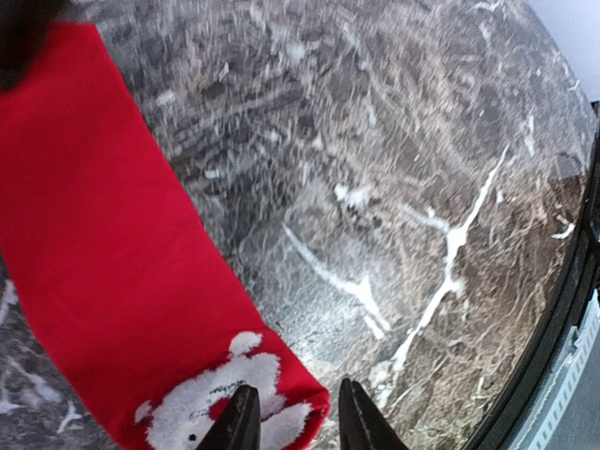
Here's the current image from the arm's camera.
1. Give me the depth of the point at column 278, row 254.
132 millimetres
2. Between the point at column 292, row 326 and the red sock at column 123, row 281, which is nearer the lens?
The red sock at column 123, row 281
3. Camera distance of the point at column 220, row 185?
128 millimetres
